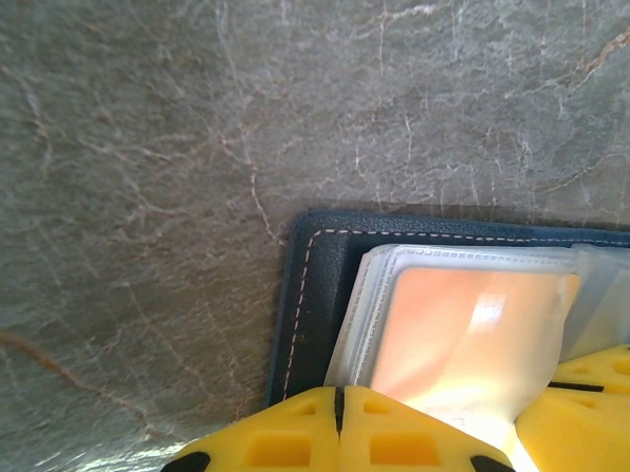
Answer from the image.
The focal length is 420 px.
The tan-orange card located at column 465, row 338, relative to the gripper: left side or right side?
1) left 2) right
2) right
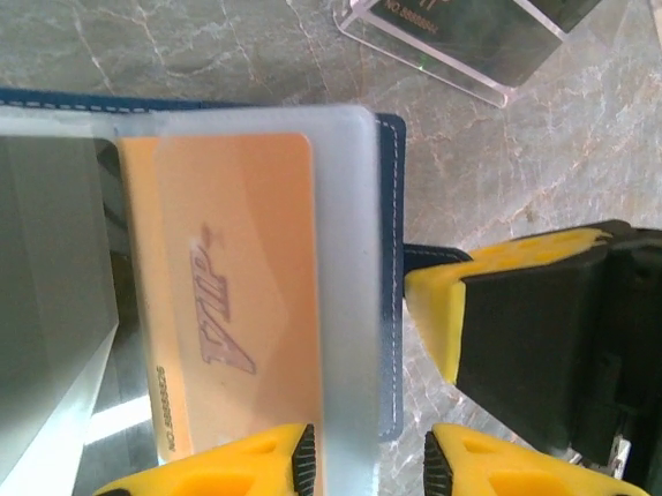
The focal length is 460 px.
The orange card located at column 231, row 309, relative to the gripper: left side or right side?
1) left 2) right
1) left
